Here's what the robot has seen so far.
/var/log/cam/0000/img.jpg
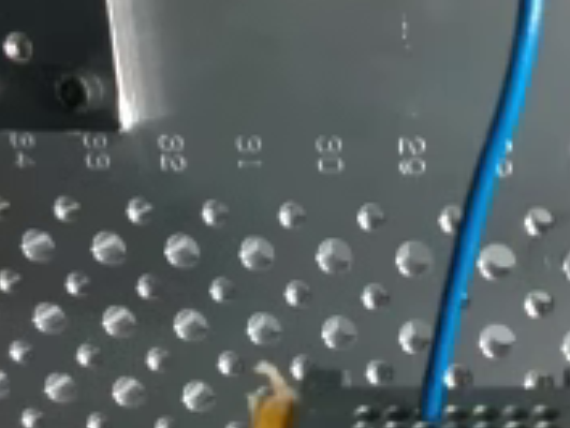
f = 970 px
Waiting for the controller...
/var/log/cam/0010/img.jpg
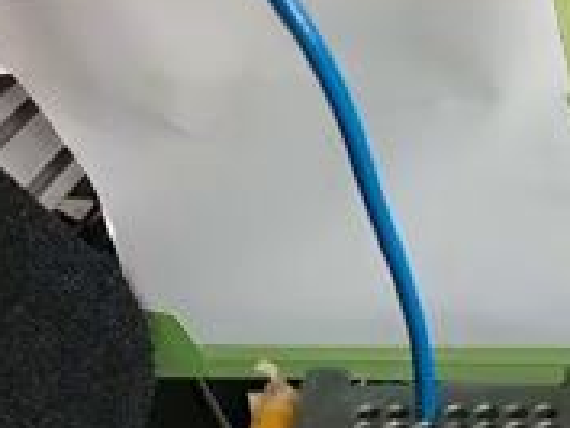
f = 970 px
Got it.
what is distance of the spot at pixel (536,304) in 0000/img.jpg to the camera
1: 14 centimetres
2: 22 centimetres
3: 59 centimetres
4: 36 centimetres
2: 22 centimetres
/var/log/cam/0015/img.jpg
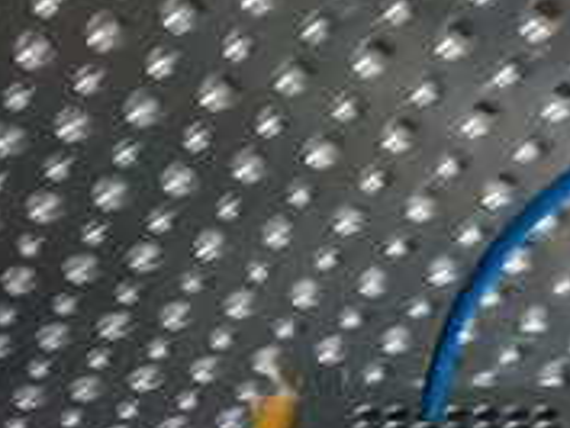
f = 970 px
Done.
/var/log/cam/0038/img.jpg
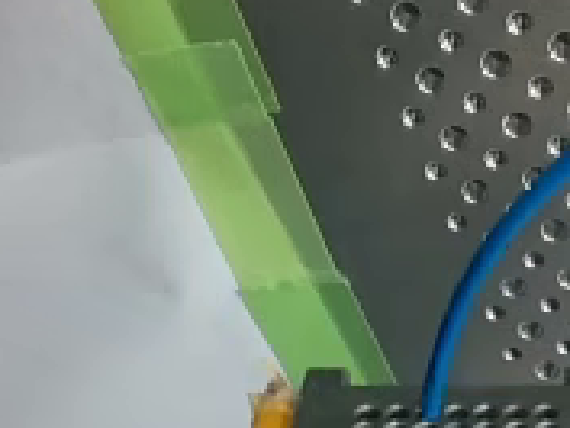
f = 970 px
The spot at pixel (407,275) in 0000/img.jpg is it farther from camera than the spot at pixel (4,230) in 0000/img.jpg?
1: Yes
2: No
2: No
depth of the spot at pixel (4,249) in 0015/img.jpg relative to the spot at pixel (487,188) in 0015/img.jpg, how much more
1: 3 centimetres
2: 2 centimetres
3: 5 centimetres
3: 5 centimetres
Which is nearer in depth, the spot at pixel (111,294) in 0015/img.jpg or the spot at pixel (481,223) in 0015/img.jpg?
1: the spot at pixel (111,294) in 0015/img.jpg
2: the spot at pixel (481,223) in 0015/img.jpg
2: the spot at pixel (481,223) in 0015/img.jpg
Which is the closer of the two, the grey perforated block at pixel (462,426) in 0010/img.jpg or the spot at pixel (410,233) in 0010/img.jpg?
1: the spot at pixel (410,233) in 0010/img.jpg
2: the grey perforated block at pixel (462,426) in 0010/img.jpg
2: the grey perforated block at pixel (462,426) in 0010/img.jpg
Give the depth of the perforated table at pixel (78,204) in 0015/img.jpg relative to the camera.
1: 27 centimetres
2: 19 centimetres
1: 27 centimetres
